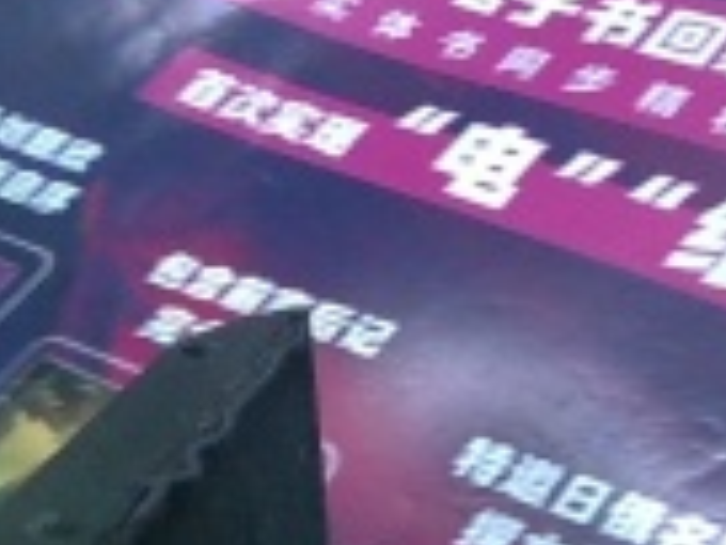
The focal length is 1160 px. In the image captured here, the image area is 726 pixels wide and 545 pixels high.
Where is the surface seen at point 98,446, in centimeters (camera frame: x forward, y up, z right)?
(7.1, -1.0, -1.4)

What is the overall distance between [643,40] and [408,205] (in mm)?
35

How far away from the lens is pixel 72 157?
0.509 ft

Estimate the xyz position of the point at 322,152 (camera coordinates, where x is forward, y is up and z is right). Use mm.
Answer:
(144, 14, -4)

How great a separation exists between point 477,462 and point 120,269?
51 millimetres

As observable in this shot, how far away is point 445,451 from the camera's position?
0.379 ft

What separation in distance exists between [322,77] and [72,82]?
3.3cm

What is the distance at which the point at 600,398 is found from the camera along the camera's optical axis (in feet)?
0.37

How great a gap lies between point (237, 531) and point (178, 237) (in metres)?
0.07

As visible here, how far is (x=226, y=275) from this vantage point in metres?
0.14

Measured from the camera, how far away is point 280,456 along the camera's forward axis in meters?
0.08

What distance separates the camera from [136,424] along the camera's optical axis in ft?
0.24

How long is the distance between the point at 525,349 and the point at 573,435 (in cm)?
1.1

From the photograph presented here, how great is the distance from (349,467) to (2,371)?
0.04 metres

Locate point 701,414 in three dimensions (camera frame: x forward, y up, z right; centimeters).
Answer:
(10.9, -1.4, 3.3)

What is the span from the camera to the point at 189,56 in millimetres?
159

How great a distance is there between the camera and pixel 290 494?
83 millimetres

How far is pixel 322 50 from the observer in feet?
0.50
